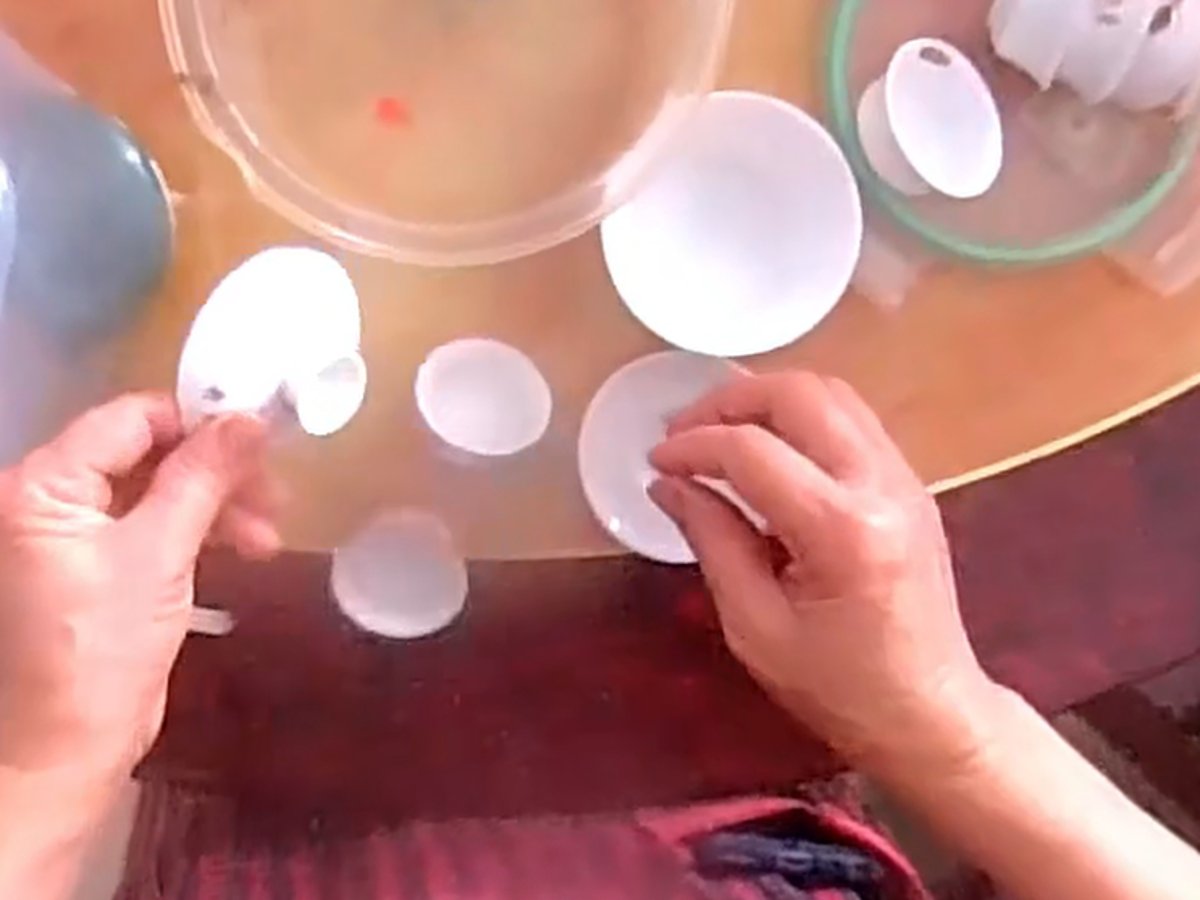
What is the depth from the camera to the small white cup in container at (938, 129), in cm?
43.8
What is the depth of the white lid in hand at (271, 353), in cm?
38.2
